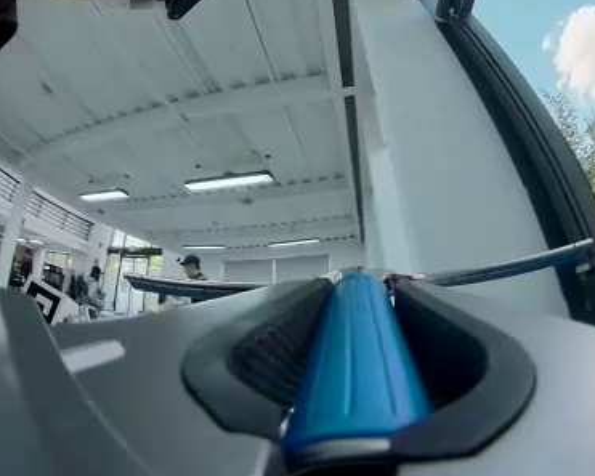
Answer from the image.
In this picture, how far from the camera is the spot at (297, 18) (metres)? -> 1.27 metres
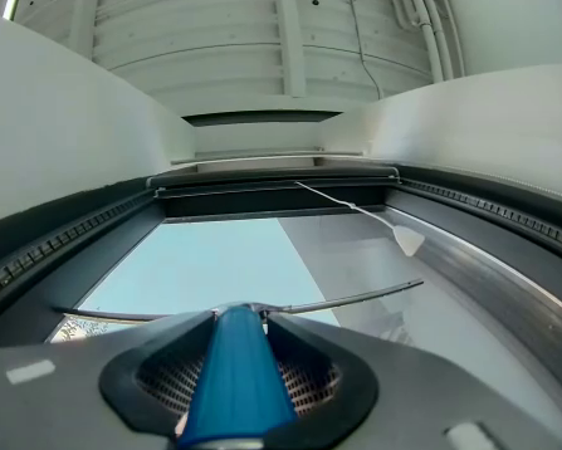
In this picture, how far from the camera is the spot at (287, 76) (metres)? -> 1.15 metres
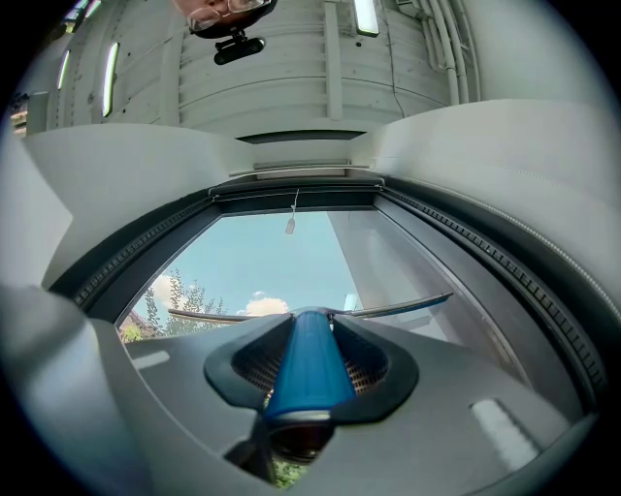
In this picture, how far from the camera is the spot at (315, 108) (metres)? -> 1.10 metres
